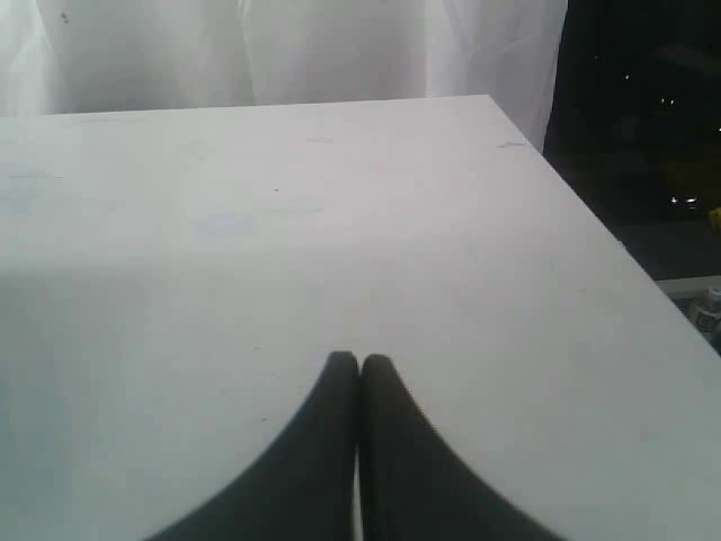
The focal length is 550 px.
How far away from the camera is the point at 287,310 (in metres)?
0.376

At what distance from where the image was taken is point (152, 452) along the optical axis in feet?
0.937

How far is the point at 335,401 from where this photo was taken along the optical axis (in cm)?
9.3

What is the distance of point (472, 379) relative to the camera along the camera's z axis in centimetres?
32.0

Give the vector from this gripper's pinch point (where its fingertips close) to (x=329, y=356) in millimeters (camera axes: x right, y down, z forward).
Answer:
(-17, 34, 217)

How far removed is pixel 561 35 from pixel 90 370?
770mm

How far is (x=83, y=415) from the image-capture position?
1.006 ft

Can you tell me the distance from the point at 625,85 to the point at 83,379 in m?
2.011

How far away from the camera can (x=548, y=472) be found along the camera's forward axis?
0.270 meters

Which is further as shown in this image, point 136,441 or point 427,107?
point 427,107

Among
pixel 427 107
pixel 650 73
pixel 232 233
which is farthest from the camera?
pixel 650 73

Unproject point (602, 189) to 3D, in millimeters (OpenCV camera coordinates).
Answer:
(847, -203, 1950)

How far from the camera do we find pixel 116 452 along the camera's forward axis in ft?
0.939

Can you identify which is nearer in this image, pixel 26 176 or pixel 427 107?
pixel 26 176

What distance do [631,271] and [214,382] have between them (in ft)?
0.978

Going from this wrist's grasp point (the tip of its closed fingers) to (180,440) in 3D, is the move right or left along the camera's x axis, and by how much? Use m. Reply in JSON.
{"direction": "left", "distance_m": 0.092}

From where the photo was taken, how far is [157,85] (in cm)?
74.8

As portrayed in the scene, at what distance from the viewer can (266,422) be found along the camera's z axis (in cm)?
29.9

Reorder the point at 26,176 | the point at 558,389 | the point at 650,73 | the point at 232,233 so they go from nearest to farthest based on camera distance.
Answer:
the point at 558,389 < the point at 232,233 < the point at 26,176 < the point at 650,73

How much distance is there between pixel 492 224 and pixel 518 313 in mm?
114

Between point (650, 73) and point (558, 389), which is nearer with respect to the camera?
point (558, 389)

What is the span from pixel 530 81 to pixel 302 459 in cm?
85.3

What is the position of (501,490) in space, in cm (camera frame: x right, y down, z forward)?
(6.7, 11.4, 26.3)

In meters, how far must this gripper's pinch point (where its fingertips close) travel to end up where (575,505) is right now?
0.188

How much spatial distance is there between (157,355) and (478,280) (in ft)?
0.726

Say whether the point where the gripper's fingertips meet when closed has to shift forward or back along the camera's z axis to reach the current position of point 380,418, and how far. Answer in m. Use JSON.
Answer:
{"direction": "back", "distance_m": 0.031}

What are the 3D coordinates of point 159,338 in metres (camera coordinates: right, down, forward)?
(-0.127, 0.058, 0.356)
